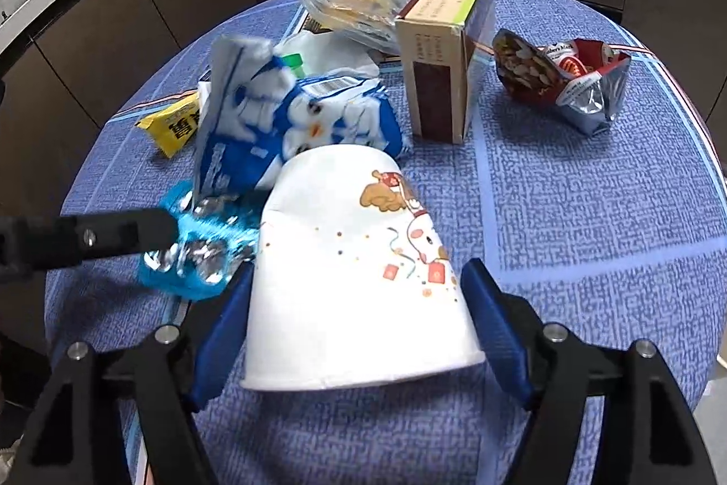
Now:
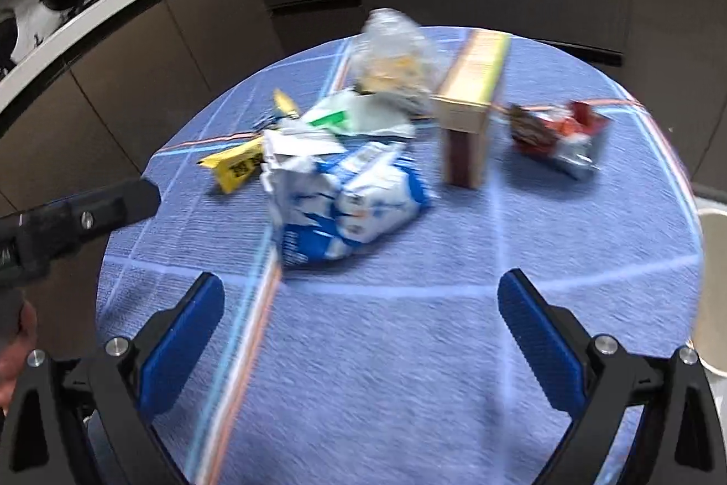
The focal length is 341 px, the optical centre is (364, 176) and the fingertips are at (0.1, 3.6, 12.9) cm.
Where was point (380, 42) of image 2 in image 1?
out of view
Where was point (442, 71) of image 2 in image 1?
out of view
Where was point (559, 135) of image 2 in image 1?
[561, 73]
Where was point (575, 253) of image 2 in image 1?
[587, 231]
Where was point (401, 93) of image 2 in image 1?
[364, 28]
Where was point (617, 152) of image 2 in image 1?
[633, 105]
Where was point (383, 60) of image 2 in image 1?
out of view
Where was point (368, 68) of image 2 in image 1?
out of view
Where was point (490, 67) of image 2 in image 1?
out of view
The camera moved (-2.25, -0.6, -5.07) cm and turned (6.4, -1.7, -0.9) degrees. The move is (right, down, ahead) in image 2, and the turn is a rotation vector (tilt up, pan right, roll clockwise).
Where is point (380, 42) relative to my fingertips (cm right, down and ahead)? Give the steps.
Same point in image 1: out of view, so can't triangulate
Depth ~ 25.2 cm
Right of the camera ~ 1.2 cm
Down from the camera ~ -10.5 cm
From the fingertips = (right, down, depth) - fingertips = (1.2, -10.5, 25.2) - (0.1, 3.6, 12.9) = (1.1, -14.1, 12.3) cm
Between the fingers? no
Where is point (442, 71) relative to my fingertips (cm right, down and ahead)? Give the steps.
Same point in image 1: out of view, so can't triangulate
Depth ~ 26.6 cm
Right of the camera ~ 6.4 cm
Down from the camera ~ -8.7 cm
From the fingertips = (right, down, depth) - fingertips = (6.4, -8.7, 26.6) - (0.1, 3.6, 12.9) = (6.3, -12.3, 13.7) cm
Between the fingers? no
